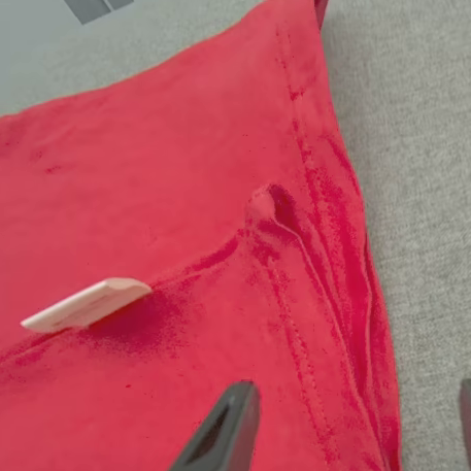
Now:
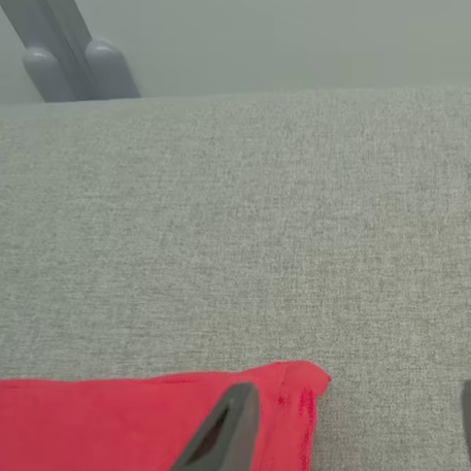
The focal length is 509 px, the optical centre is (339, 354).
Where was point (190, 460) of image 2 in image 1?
on the gripper
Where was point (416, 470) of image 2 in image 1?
[417, 30]
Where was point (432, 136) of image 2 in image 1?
out of view
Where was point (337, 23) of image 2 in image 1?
out of view
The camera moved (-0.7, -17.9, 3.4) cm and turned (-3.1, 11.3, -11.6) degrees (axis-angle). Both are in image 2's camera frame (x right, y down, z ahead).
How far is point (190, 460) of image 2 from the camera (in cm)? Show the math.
Match in image 1: it moves with the camera, so can't triangulate
Estimated depth ≈ 8.3 cm
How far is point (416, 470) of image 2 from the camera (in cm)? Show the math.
Match in image 1: (417, 30)
Lens distortion: too large to triangulate
Estimated depth ≈ 17.1 cm
